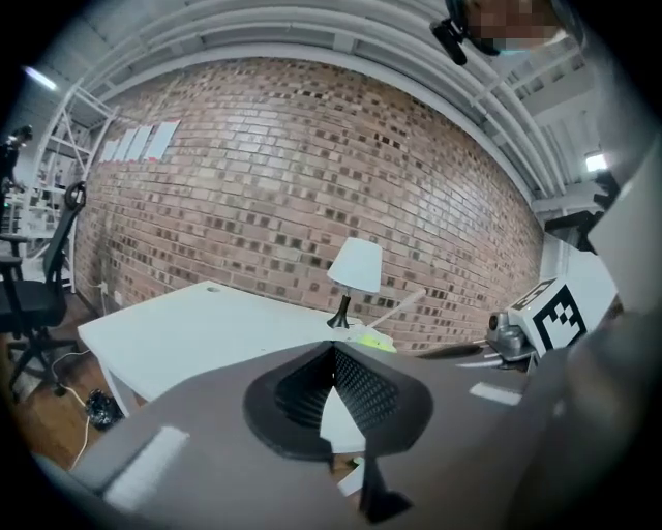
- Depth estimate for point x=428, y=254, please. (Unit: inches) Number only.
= 33.0
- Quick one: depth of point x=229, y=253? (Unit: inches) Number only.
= 26.5
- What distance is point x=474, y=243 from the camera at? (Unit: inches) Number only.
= 35.6
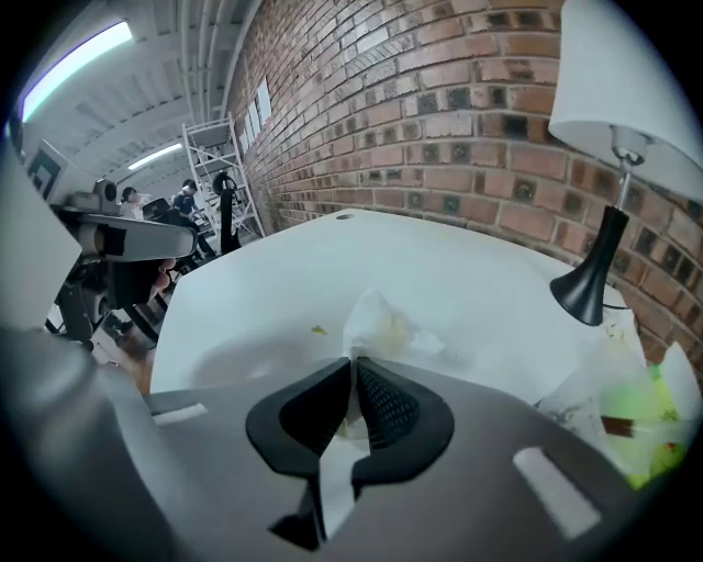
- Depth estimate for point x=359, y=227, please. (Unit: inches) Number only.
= 15.9
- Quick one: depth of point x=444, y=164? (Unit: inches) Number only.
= 12.1
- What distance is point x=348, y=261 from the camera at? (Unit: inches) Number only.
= 10.7
